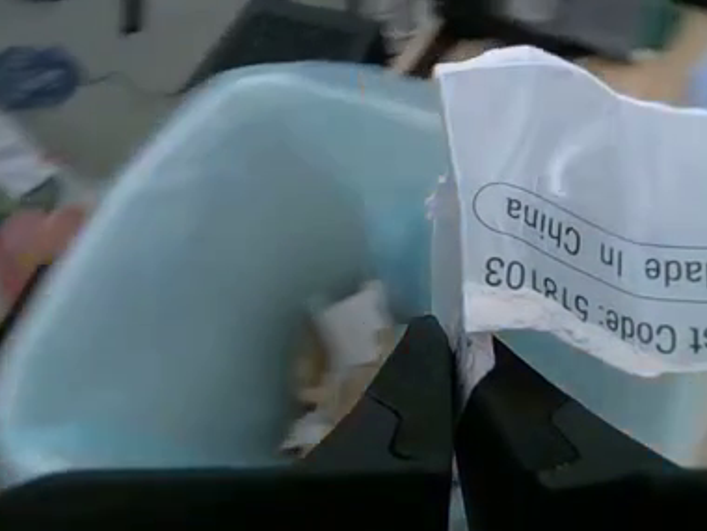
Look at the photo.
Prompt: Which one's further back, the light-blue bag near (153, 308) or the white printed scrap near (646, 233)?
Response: light-blue bag

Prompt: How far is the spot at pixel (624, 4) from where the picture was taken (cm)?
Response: 59.4

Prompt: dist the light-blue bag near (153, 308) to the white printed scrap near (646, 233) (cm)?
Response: 23.6

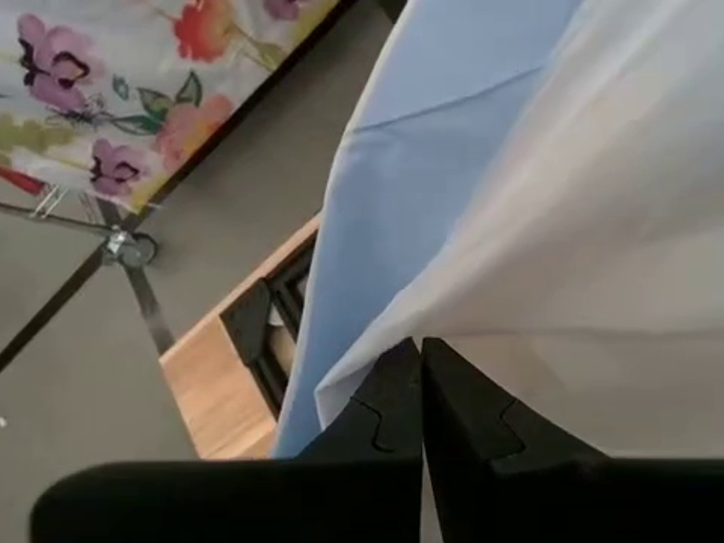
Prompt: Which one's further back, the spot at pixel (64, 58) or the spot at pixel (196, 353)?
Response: spot at pixel (64, 58)

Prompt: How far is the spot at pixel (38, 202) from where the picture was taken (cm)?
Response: 124.6

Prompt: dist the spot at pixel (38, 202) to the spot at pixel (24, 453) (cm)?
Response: 106.6

